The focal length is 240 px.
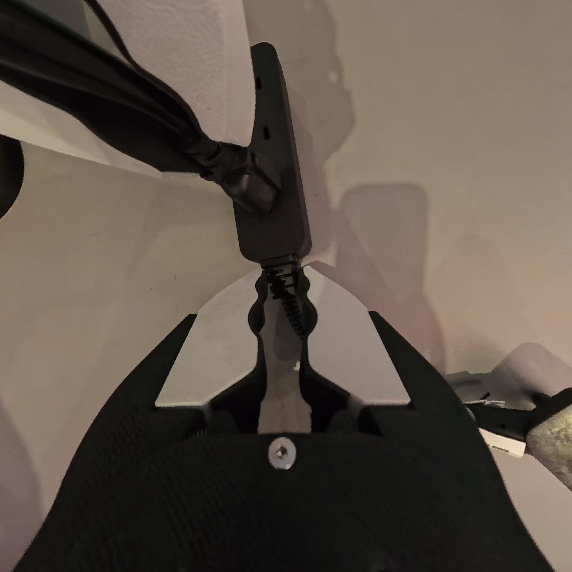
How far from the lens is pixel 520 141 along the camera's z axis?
0.402ft

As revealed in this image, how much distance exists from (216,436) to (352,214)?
0.130 metres

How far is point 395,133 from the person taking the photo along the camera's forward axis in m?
0.137

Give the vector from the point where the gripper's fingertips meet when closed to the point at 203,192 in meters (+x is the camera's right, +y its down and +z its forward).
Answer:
(-0.056, -0.059, 0.022)

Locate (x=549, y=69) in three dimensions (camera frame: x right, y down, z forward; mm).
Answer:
(131, -108, 120)

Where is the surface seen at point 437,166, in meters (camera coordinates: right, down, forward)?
(0.083, -0.066, 0.132)

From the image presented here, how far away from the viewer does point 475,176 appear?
127mm

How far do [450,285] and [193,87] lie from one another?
14.1cm

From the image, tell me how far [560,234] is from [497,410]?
92 millimetres

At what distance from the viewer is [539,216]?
0.394ft

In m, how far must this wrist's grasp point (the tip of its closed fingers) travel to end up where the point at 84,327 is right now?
0.171

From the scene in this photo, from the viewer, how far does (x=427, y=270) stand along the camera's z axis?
0.133 metres

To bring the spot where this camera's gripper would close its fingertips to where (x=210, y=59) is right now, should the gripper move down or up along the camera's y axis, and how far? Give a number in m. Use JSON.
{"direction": "up", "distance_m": 0.041}

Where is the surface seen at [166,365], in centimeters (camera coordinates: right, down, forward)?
(-3.7, 2.5, 7.4)

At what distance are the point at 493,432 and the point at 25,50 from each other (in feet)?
0.573

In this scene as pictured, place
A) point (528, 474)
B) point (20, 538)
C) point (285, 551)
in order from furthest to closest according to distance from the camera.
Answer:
point (20, 538) > point (528, 474) > point (285, 551)

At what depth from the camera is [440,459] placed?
5.3 centimetres

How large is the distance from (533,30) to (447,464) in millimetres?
203

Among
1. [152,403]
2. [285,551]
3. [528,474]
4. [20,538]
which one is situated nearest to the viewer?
[285,551]

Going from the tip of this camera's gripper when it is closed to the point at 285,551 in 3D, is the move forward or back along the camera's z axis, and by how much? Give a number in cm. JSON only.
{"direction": "back", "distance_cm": 10.7}

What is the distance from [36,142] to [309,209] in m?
0.118

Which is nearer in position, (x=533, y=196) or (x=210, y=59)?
(x=210, y=59)

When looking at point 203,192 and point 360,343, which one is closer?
point 360,343

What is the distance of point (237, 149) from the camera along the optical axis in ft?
0.289

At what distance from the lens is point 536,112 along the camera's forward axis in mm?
121

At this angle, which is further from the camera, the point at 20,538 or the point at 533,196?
the point at 20,538

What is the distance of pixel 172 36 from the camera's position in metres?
0.045
